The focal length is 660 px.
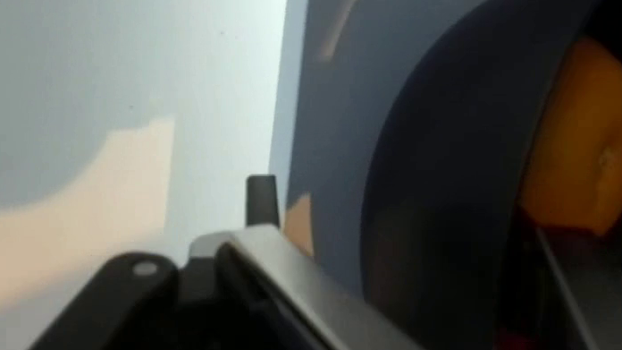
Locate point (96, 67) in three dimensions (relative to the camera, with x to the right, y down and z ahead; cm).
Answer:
(-7.2, -3.6, 21.2)

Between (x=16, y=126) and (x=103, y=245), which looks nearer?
(x=16, y=126)

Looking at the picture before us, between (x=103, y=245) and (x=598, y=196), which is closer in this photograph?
(x=598, y=196)

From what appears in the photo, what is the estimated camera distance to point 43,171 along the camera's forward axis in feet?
0.678

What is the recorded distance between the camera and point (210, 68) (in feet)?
0.795

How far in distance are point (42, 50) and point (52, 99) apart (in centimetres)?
1.6

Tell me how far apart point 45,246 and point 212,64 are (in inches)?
3.47

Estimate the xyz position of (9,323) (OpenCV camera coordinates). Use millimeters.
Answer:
(-98, 48, 210)

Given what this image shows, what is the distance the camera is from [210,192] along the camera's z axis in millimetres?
253

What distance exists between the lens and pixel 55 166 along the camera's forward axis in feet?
0.686

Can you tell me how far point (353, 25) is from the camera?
20.7cm

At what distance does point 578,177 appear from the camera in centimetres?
18.5

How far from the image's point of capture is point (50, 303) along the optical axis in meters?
0.218

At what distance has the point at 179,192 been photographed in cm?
24.4

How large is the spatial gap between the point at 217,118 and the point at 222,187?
0.028 m

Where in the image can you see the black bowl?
(447, 156)

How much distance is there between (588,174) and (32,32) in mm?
168

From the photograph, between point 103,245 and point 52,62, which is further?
point 103,245
